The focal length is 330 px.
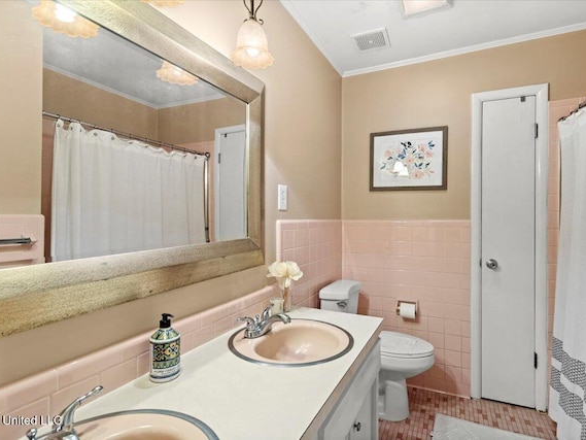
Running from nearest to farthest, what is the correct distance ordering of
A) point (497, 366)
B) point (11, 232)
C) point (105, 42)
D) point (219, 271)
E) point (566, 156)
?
point (11, 232) < point (105, 42) < point (219, 271) < point (566, 156) < point (497, 366)

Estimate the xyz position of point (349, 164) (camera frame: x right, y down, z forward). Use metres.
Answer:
(0.45, -0.44, 2.61)

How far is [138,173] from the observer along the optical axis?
96 cm

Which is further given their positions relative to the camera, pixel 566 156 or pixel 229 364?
pixel 566 156

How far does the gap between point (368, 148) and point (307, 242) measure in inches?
40.3

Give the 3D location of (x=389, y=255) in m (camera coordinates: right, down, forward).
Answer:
(0.73, 0.26, 2.46)

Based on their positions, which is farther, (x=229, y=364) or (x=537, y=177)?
(x=537, y=177)

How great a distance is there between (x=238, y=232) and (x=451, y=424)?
5.80 feet

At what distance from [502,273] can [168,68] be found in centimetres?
223

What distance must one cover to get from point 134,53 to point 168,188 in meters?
0.40

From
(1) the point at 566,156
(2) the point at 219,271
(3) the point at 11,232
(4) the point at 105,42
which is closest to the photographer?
(3) the point at 11,232

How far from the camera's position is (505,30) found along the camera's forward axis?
6.63ft

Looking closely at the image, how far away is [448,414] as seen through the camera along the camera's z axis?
80.7 inches

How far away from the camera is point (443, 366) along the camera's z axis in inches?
89.8

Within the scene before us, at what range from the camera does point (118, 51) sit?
909mm

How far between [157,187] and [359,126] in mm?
1925

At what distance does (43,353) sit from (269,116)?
125cm

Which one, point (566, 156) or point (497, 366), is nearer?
point (566, 156)

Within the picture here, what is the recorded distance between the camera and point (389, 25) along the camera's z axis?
77.7 inches

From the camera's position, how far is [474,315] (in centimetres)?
219

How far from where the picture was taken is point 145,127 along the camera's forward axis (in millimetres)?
990

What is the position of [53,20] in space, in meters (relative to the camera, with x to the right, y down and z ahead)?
(-0.54, -0.45, 0.75)

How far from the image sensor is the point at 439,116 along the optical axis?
91.1 inches
